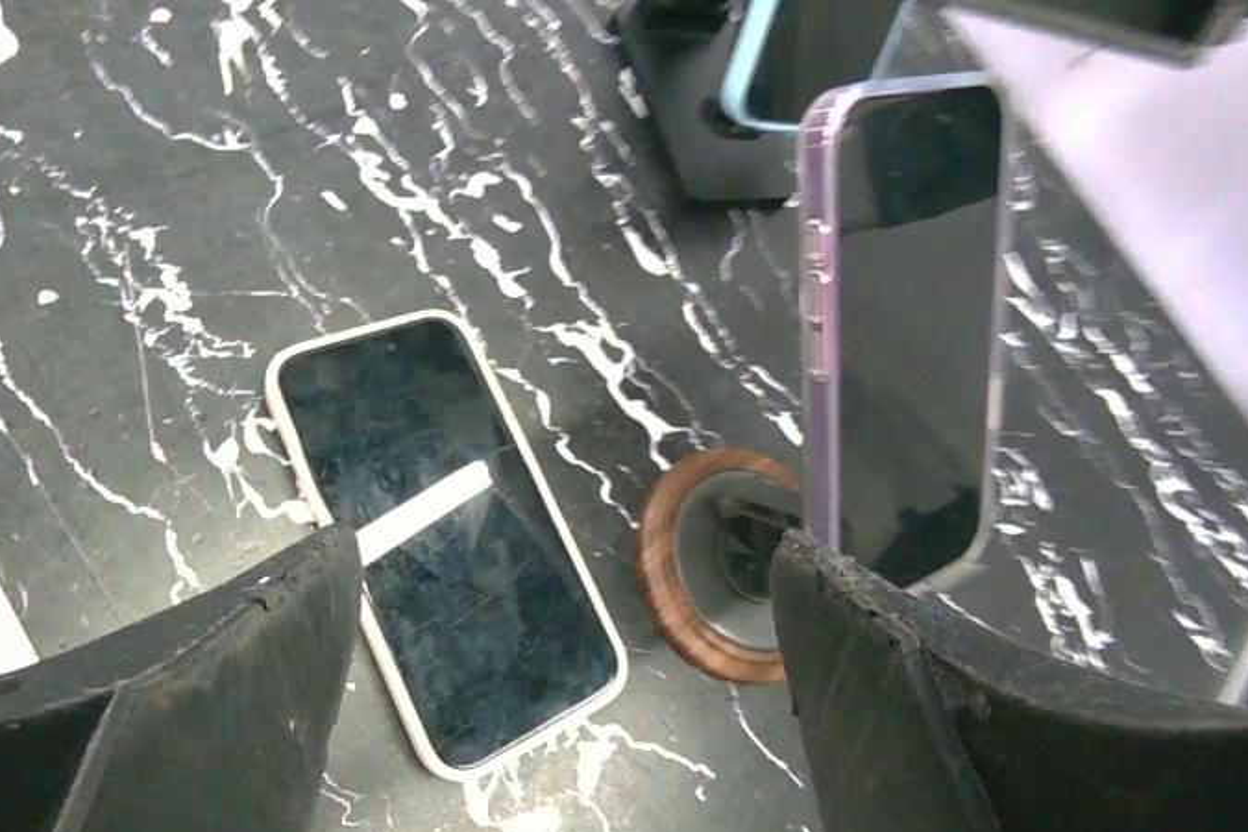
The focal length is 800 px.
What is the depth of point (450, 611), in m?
0.26
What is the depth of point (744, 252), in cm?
38.1
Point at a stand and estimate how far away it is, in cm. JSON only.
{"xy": [696, 611], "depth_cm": 29.4}
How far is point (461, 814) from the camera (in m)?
0.25
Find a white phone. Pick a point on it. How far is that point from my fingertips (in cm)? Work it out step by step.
Where the fingertips would meet: at (564, 546), depth ≈ 14.9 cm
White phone: at (446, 538), depth ≈ 26.5 cm
Forward = object depth - fingertip depth = 26.5 - 14.9 = 11.6 cm
Right of the fingertips ≈ -4.1 cm
Down from the fingertips ≈ 1.1 cm
Total distance = sqrt(forward^2 + right^2 + down^2) = sqrt(11.6^2 + (-4.1)^2 + 1.1^2) = 12.4 cm
